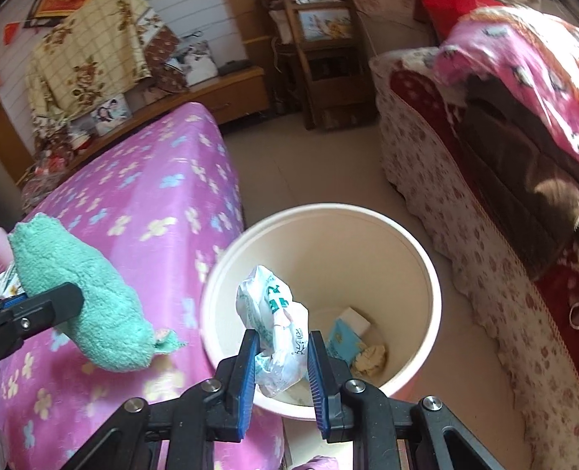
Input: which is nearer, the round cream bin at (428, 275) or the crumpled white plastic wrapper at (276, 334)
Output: the crumpled white plastic wrapper
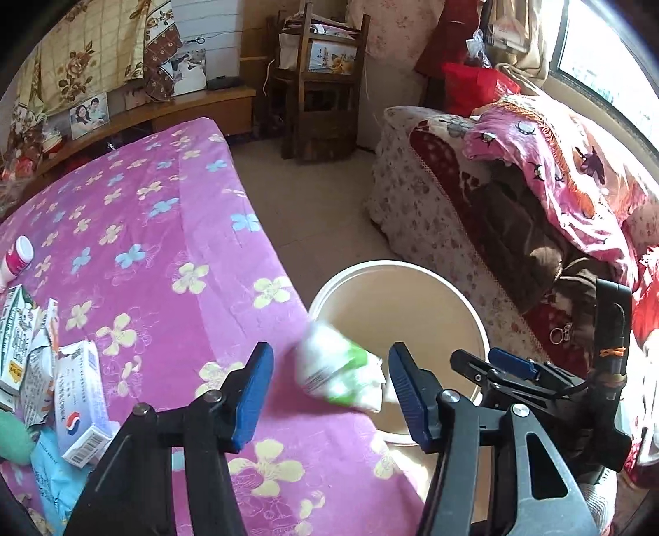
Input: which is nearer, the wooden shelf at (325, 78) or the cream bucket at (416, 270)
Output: the cream bucket
